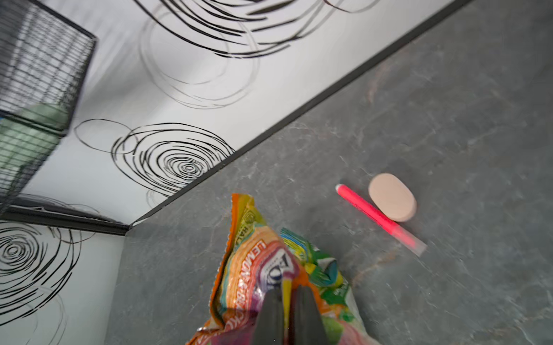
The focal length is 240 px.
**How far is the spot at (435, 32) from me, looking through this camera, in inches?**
13 inches

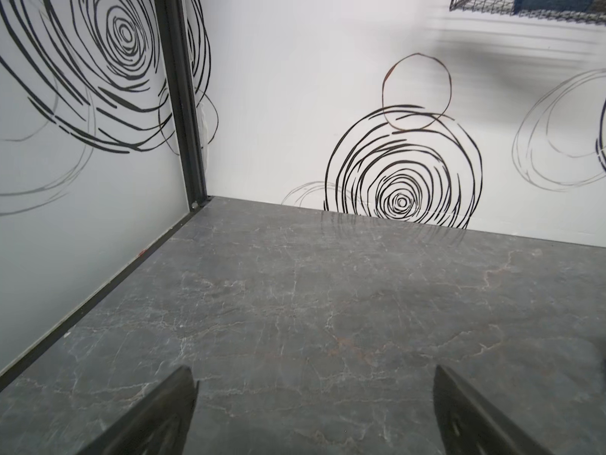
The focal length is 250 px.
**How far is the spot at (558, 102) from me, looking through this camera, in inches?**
16 inches

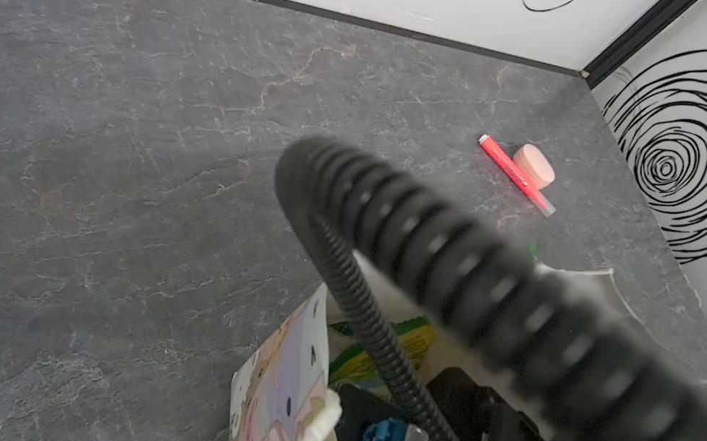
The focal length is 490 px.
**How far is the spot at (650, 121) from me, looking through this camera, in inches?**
35 inches

